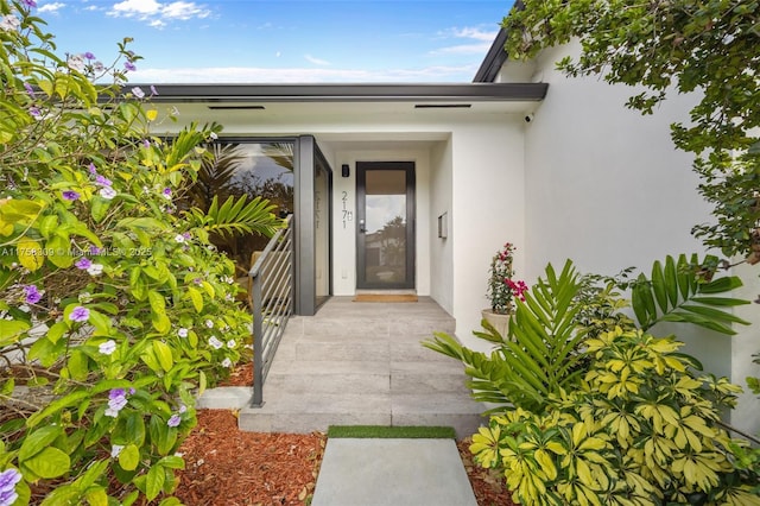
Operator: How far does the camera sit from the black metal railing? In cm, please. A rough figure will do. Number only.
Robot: 342
